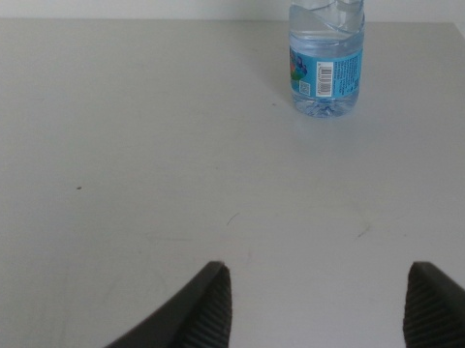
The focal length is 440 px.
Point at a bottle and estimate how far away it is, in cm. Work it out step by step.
Pixel: (325, 58)
Edges: (290, 58), (361, 58)
Size in pixels = 361 − 290 = 71 px
Physical size ≈ 6.3 cm
Depth = focal length × physical size ÷ size in pixels = 440 × 6.3 ÷ 71 = 39.0 cm
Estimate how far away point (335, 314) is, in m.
0.252
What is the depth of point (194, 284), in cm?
10.0
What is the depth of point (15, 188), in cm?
33.1
